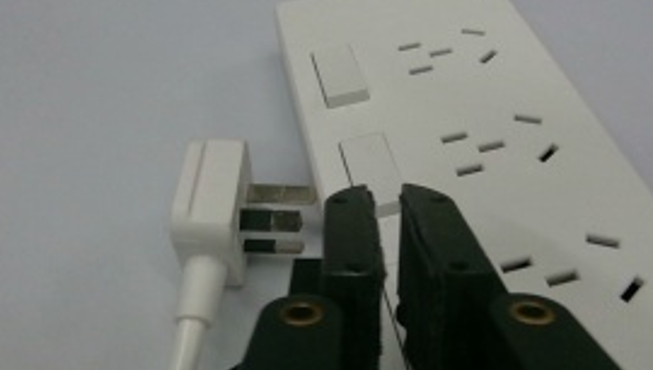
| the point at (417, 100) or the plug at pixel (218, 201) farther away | The point at (417, 100). |
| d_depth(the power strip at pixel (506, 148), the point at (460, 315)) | 7.8 centimetres. |
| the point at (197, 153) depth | 15.1 centimetres. |
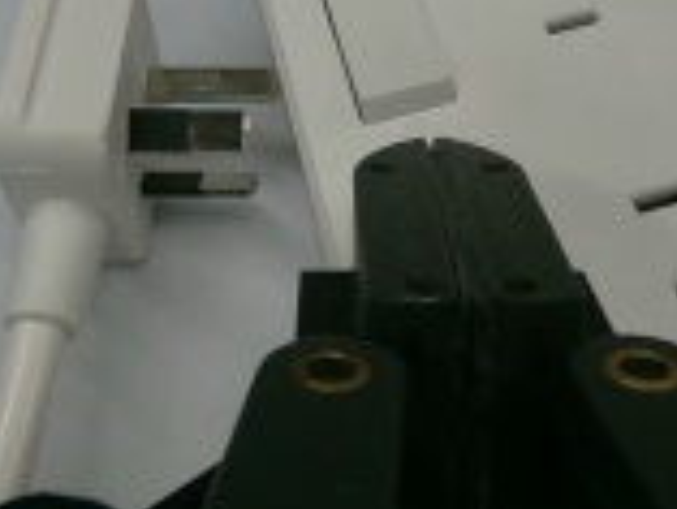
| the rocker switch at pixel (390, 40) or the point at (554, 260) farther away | The rocker switch at pixel (390, 40). |
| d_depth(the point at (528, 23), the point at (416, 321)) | 5.7 centimetres. |
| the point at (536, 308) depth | 7.6 centimetres. |
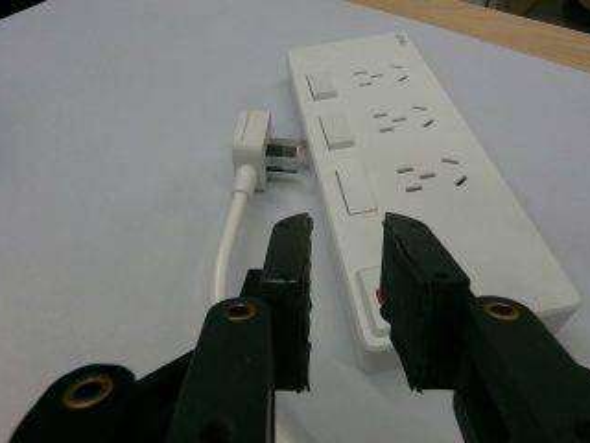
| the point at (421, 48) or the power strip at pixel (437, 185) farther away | The point at (421, 48). |
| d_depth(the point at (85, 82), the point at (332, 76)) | 7.5 centimetres. |
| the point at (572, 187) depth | 21.1 centimetres. |
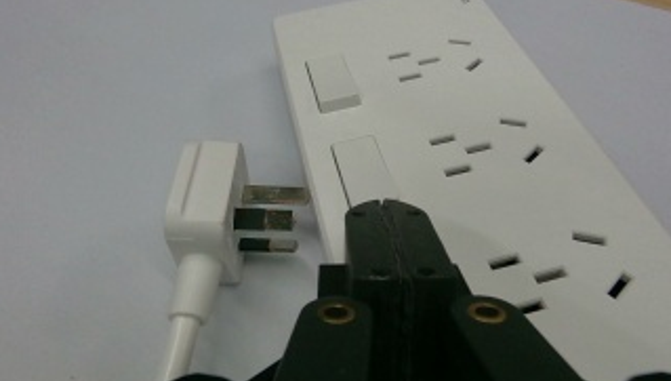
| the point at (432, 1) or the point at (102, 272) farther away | The point at (432, 1). |
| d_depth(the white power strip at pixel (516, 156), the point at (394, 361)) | 5.8 centimetres. |
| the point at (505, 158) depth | 13.4 centimetres. |
